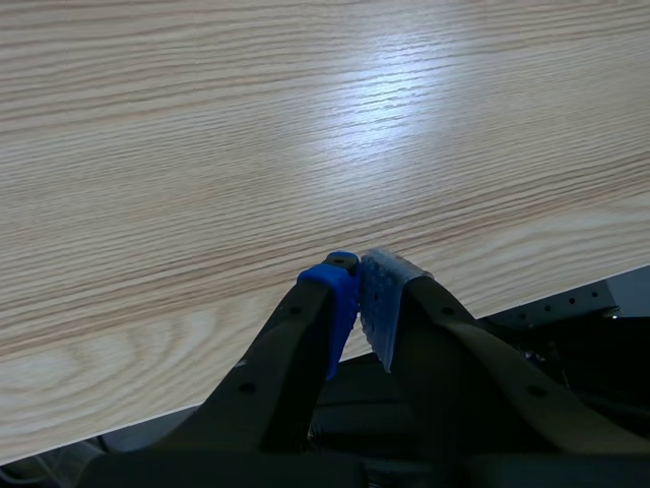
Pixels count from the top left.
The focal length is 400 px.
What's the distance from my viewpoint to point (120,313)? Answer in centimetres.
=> 15.4 centimetres.
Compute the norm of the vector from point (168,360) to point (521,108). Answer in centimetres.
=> 19.8 centimetres.
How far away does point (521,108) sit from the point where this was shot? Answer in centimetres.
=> 19.6 centimetres.
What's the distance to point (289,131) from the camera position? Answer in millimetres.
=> 177 millimetres.
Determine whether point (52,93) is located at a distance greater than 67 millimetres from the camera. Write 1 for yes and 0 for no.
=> 1
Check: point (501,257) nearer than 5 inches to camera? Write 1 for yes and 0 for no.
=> 0
